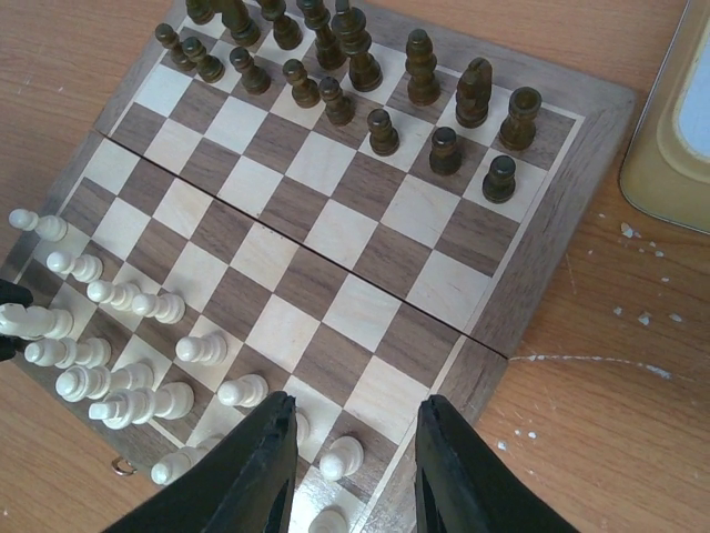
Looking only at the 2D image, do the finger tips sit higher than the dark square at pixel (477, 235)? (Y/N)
N

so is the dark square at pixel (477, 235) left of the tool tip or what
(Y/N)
N

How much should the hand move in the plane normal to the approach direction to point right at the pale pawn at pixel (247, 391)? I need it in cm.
left 5.2 / down 7.2

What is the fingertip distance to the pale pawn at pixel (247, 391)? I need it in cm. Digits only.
12.0

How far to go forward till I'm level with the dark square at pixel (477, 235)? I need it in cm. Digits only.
12.2

